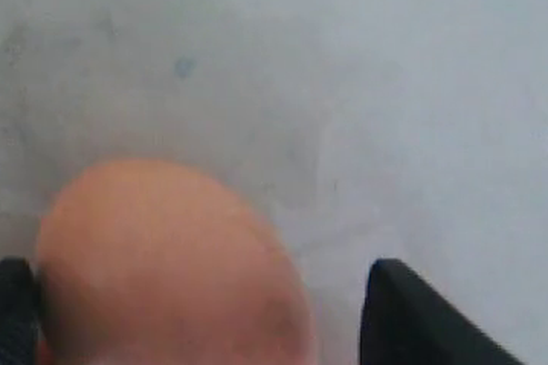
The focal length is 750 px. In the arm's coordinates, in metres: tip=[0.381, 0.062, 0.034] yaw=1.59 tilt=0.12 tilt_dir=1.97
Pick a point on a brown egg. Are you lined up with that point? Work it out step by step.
Brown egg: at (174, 316)
Spot straight below the gripper: (206, 312)
Gap right in the image: about -0.005 m
Gap up in the image: about 0.004 m
Image right, in the arm's axes = (cos(yaw), sin(yaw)) = (cos(1.59), sin(1.59)) = (-0.019, 1.000)
Image up, in the arm's axes = (-sin(yaw), cos(yaw)) = (-1.000, -0.019)
Move = gap right * image right + gap up * image up = -0.005 * (-0.019, 1.000) + 0.004 * (-1.000, -0.019) = (-0.004, -0.005) m
New position = tip + move = (0.381, 0.062) + (-0.004, -0.005) = (0.377, 0.057) m
Length of the move = sqrt((-0.004)^2 + (-0.005)^2) = 0.006 m
Lined up (within 0.02 m)? 0.006 < 0.02, so yes
